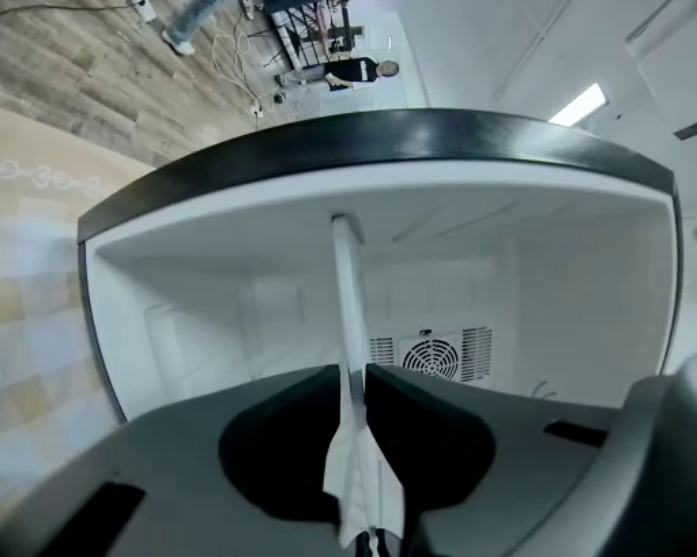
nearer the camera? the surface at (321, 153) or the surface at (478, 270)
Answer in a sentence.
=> Of the surface at (321, 153) and the surface at (478, 270), the shallower in depth is the surface at (321, 153).
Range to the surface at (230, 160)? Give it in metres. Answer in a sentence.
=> The camera sees the surface at (230, 160) at a depth of 0.074 m.
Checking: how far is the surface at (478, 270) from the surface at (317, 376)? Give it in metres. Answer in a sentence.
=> The surface at (317, 376) lies at a distance from the surface at (478, 270) of about 0.235 m.
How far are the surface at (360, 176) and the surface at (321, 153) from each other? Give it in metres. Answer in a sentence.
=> The Euclidean distance from the surface at (360, 176) to the surface at (321, 153) measures 0.018 m.
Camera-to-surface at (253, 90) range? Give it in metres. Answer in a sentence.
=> From where the picture was taken, the surface at (253, 90) is about 1.557 m away.
